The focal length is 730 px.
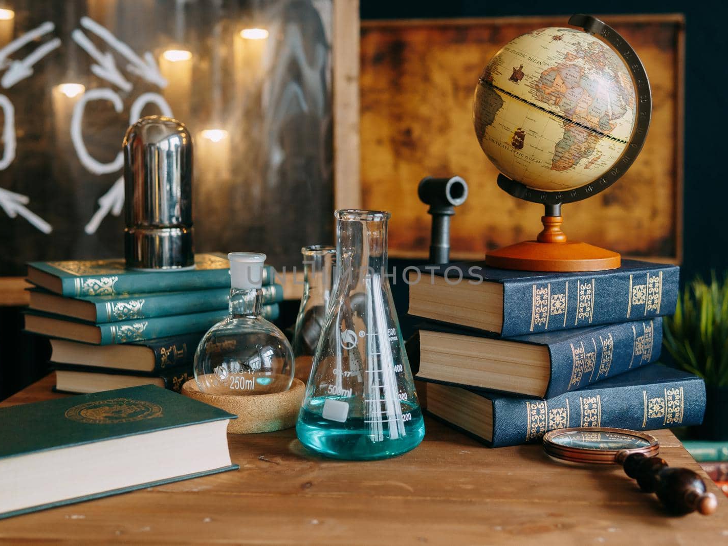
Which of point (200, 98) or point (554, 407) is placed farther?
point (200, 98)

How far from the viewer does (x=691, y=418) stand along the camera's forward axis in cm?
85

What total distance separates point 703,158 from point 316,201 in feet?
3.75

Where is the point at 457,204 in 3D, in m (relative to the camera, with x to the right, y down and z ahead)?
(0.13, -0.09, 1.00)

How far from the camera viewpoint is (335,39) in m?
1.62

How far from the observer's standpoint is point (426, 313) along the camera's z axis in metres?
0.85

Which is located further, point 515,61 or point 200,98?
point 200,98

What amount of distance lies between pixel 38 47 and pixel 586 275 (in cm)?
128

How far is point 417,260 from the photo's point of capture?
6.82 ft

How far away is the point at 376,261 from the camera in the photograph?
2.44 feet

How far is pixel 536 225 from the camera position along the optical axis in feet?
6.65

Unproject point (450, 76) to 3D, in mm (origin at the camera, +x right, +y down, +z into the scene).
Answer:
(238, -542, 2008)

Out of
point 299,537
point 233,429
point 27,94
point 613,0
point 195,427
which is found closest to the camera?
point 299,537

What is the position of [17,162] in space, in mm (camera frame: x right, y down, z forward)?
(-739, -235, 1551)

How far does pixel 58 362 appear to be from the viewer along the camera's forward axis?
38.7 inches

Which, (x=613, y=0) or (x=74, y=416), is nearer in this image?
(x=74, y=416)

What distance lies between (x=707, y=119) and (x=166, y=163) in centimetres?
162

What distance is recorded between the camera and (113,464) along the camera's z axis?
0.64 meters

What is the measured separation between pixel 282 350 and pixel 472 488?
27 cm

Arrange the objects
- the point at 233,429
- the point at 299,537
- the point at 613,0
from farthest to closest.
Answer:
the point at 613,0, the point at 233,429, the point at 299,537

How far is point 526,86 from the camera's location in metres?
0.81

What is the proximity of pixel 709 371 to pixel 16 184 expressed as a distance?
160cm

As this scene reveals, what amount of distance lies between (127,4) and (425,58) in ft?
2.69
